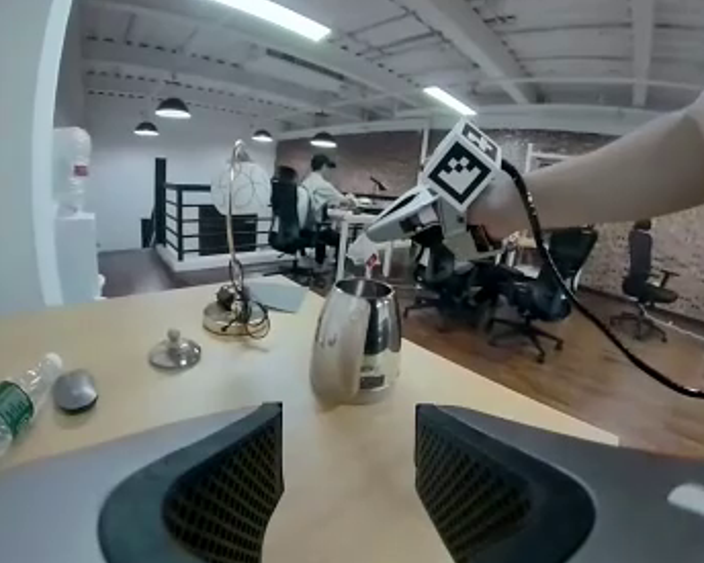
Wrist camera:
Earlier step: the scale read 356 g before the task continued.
Compared with the spot at (129, 318), is the teapot located at (359, 342) closer to the camera? True or false?

True

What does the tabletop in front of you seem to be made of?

Light-coloured wood

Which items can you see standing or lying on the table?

Metal pitcher, lid, lamp, mouse, plastic bottle

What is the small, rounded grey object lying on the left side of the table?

A computer mouse

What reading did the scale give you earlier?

The scale read 356 g.

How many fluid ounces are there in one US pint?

There are 16 US fluid ounces in one US pint.

